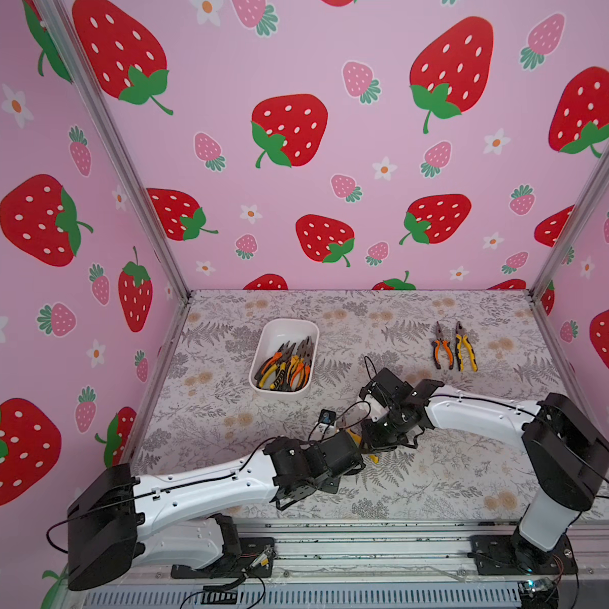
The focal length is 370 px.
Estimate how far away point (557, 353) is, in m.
1.133
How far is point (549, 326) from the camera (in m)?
1.209
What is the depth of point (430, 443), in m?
0.910
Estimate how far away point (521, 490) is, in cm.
84.0
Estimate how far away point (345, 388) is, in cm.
101.0
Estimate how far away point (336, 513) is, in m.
0.811
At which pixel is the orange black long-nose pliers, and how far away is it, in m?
(440, 340), 1.094 m
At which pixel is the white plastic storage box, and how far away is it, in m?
(274, 333), 1.079 m
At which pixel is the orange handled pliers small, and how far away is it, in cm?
(304, 366), 101.0 cm
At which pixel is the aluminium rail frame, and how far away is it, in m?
(398, 565), 0.746 m
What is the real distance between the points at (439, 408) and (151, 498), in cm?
42.9
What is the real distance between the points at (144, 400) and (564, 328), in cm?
125.5
